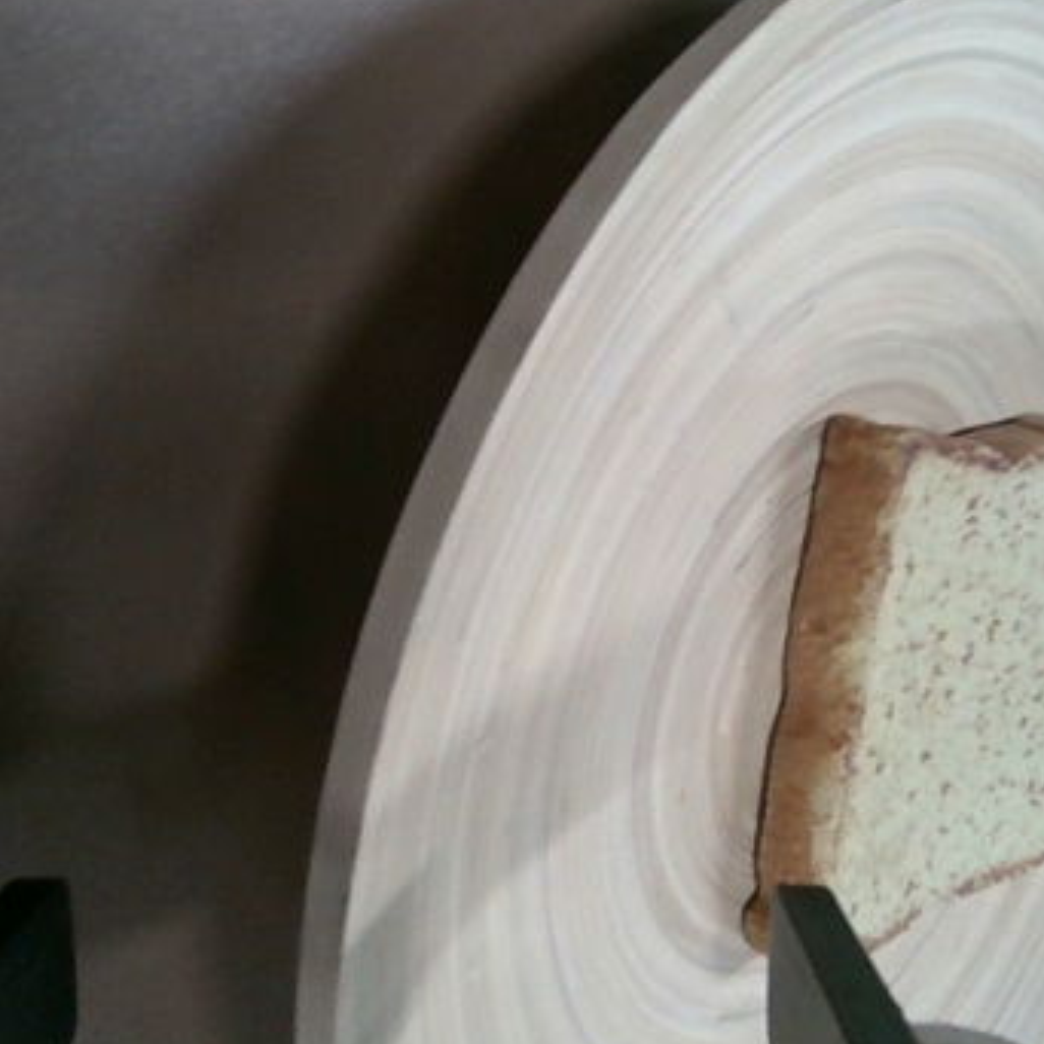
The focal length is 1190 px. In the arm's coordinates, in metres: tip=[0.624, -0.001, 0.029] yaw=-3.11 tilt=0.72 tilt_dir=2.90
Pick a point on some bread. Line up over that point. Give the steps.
Bread: pixel (1005, 578)
Spot straight below the gripper: (420, 954)
Error right in the picture ≈ 0.159 m
Error up in the picture ≈ 0.018 m
Picture right, in the arm's axes = (cos(yaw), sin(yaw)) = (cos(-3.11), sin(-3.11)) = (-1.000, -0.032)
Picture up, in the arm's axes = (-sin(yaw), cos(yaw)) = (0.032, -1.000)
Move = error right × picture right + error up × picture up = 0.159 × (-1.000, -0.032) + 0.018 × (0.032, -1.000) = (-0.158, -0.023) m
New position = tip + move = (0.624, -0.001) + (-0.158, -0.023) = (0.466, -0.024) m
Distance to move = √((-0.158)² + (-0.023)²) = 0.160 m
Lined up already (within 0.02 m)? 0.160 ≥ 0.02, so no
